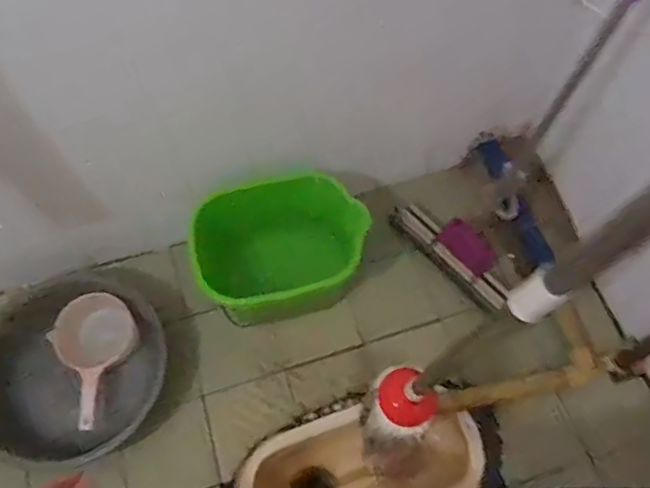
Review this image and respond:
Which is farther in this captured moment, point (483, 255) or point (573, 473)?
point (483, 255)

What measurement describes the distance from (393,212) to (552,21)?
53.0 centimetres

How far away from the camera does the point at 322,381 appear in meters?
1.247

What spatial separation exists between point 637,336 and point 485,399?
37.6 centimetres

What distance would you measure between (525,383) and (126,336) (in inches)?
35.07

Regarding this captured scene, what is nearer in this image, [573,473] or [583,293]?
[573,473]

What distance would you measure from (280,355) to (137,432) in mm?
349

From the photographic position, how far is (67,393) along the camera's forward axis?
1186mm

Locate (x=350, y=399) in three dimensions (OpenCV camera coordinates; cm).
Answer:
(5.8, 35.5, 123.5)

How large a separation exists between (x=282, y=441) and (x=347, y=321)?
11.99 inches

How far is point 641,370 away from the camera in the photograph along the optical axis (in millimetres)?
1174

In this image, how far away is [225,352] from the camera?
4.137 feet

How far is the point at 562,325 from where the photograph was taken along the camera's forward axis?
1.207 metres

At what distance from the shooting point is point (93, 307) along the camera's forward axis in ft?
3.981

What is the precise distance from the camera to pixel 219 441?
1.223 m

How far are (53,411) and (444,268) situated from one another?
917 mm

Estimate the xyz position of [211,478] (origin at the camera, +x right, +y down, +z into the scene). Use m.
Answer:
(-0.247, 0.513, 1.200)

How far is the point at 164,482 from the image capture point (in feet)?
3.906

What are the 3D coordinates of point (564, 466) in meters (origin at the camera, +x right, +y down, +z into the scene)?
(0.507, 0.470, 1.132)

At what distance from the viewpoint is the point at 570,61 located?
42.99 inches
